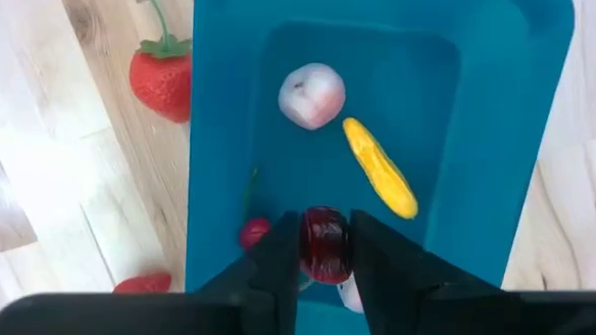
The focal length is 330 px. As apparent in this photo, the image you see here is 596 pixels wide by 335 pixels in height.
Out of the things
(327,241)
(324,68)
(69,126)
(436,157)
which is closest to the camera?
(327,241)

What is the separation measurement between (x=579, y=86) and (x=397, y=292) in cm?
17.2

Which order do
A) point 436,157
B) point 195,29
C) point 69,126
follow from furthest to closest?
point 69,126 → point 436,157 → point 195,29

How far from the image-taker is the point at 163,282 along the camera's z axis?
0.211 metres

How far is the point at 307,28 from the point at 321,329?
7.12 inches

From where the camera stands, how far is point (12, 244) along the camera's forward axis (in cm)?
22.8

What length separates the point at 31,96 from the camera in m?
0.203

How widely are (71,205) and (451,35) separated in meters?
0.252

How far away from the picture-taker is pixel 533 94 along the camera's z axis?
140mm

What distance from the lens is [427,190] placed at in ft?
0.615

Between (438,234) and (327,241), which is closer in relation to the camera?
(327,241)

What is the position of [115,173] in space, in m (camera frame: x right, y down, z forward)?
(-0.116, 0.004, 0.208)

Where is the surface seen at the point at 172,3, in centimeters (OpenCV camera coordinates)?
(-7.0, -9.2, 18.2)

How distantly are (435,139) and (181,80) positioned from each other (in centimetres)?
13.6

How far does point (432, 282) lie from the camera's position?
61mm

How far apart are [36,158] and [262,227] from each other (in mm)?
158

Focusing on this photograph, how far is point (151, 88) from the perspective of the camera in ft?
0.536

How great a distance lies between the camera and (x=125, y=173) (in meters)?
0.207

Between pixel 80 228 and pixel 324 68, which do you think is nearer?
pixel 324 68

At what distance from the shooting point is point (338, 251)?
9.8 centimetres

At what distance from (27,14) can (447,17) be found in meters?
0.240

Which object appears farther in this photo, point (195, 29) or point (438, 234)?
point (438, 234)

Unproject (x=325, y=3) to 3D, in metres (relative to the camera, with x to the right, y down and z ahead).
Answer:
(0.013, -0.080, 0.161)
